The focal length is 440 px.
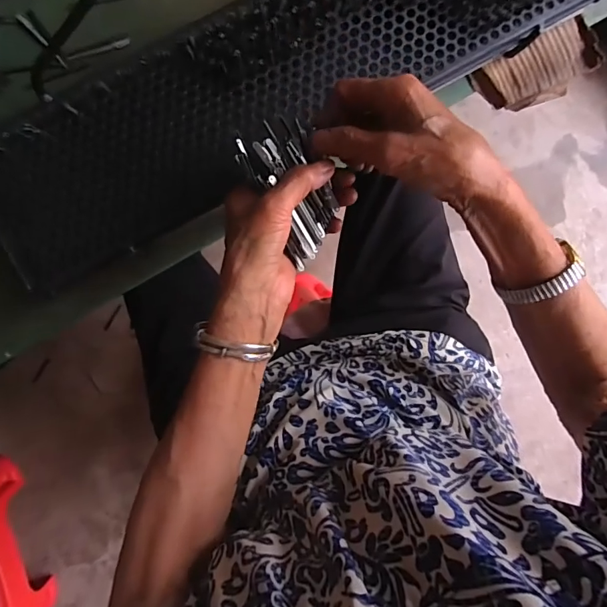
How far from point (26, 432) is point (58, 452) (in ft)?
0.268

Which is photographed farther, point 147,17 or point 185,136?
point 147,17

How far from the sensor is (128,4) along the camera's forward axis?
41.7 cm

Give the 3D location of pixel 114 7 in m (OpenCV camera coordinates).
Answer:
(-0.190, -0.299, 0.414)

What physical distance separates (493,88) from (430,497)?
1.332 ft

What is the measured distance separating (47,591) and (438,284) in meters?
1.130

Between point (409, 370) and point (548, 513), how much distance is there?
22.3 cm

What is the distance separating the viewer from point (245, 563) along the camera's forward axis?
0.280m

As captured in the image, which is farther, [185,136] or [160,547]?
[185,136]

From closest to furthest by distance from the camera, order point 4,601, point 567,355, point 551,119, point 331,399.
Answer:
point 567,355 < point 331,399 < point 4,601 < point 551,119

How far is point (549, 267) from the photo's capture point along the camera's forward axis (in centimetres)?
31.8

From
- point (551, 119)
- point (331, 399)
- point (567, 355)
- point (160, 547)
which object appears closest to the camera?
point (160, 547)

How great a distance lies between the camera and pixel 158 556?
0.310 m

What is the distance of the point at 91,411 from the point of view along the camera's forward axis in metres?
1.025

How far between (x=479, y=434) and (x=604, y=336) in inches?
5.30

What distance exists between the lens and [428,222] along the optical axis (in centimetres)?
50.2

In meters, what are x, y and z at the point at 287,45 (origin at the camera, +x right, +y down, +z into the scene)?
(-0.014, -0.225, 0.360)

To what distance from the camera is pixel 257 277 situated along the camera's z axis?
0.297 metres

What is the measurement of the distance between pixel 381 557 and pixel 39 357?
940 millimetres

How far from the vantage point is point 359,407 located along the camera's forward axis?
15.70 inches

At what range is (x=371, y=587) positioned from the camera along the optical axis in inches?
9.37

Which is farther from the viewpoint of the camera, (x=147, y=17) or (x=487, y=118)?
(x=487, y=118)

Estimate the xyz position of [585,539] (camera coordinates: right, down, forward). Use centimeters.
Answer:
(13.3, 10.9, 21.6)
